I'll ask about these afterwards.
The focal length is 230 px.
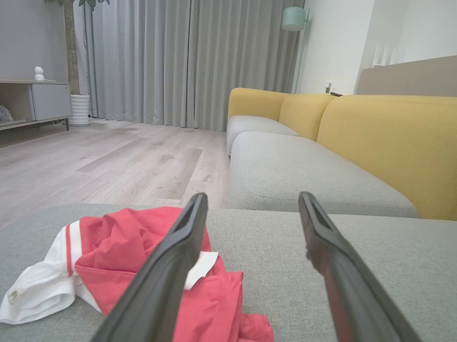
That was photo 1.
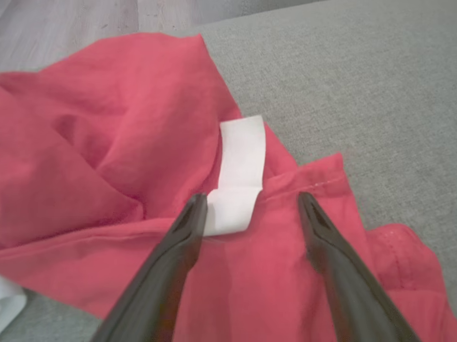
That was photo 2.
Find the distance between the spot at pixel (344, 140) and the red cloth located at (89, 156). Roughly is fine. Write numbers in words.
fourteen centimetres
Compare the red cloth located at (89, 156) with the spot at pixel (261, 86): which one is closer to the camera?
the red cloth located at (89, 156)
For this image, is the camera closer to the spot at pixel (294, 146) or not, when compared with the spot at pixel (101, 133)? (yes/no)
no
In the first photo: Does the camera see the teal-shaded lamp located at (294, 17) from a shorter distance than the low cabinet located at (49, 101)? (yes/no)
no
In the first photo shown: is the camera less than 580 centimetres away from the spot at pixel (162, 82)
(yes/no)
yes
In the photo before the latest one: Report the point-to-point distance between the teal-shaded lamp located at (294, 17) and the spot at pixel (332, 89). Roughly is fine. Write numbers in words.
one hundred twenty-six centimetres
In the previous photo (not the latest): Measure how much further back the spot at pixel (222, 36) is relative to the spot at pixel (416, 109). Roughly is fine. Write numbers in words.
two hundred fifty centimetres
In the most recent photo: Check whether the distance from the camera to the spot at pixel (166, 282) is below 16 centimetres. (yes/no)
yes
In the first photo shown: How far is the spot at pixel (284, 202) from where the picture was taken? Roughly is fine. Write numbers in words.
sixty-two centimetres
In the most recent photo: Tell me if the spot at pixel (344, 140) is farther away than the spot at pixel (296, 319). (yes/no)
yes
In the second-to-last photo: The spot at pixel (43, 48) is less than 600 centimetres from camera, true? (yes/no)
yes
